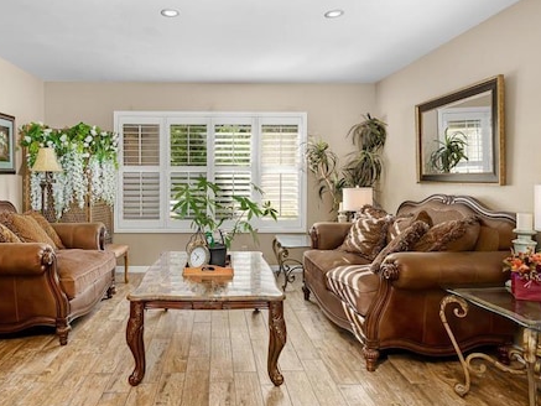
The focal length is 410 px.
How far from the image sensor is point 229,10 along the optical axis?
9.81 feet

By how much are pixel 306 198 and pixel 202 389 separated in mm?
3366

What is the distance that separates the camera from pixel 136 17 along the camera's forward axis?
9.97 feet

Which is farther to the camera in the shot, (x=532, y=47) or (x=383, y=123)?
(x=383, y=123)

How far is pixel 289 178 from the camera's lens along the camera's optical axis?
5468 millimetres

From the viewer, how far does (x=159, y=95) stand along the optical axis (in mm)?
5155

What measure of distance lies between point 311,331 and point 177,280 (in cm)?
132

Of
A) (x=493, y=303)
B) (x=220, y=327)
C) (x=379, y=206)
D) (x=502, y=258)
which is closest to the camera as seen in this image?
(x=493, y=303)

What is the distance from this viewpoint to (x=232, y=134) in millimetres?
5293

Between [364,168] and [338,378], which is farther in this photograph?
[364,168]

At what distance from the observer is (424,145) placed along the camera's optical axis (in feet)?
14.2

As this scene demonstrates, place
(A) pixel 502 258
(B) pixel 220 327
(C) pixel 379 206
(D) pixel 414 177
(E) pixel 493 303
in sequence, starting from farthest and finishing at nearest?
(C) pixel 379 206 → (D) pixel 414 177 → (B) pixel 220 327 → (A) pixel 502 258 → (E) pixel 493 303

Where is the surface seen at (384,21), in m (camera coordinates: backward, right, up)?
(-3.35, 0.90, 1.46)

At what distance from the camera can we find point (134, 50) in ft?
12.5

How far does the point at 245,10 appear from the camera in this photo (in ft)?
9.86

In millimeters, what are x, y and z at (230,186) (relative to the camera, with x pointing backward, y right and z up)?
(-5330, -531, 224)

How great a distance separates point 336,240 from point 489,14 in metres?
2.38

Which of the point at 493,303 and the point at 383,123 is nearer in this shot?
the point at 493,303

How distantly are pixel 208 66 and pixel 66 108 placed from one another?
2.07m

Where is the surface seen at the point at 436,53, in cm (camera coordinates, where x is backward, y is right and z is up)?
(-414, 160, 146)

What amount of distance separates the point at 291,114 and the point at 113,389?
3932 mm

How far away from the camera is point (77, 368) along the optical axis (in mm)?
2649

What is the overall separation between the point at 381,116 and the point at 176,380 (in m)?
4.12
